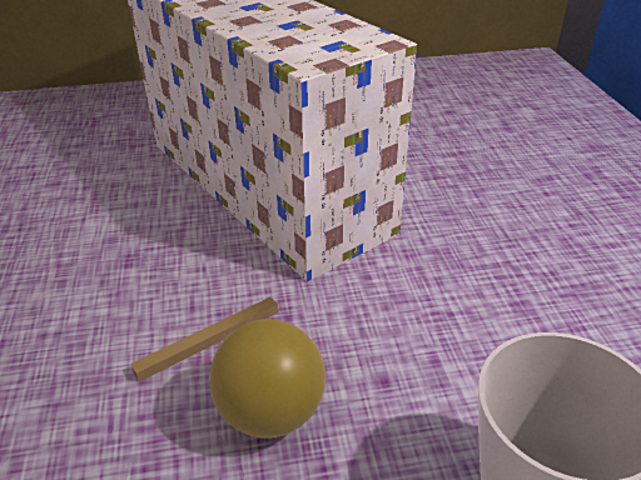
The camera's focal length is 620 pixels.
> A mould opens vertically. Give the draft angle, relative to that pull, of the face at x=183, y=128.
Roughly 0°
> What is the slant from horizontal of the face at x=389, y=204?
Roughly 90°
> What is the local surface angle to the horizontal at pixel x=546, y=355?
Roughly 82°
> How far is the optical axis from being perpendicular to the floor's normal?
Roughly 39°
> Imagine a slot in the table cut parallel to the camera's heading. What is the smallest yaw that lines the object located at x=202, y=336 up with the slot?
Roughly 55°
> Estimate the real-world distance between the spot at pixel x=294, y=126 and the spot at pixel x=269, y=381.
Roughly 163 mm
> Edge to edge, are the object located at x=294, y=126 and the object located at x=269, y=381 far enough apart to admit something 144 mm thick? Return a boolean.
False
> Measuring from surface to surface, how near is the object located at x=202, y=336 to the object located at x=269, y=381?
Roughly 40 mm
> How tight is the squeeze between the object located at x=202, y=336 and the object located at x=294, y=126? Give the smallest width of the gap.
Roughly 35 mm
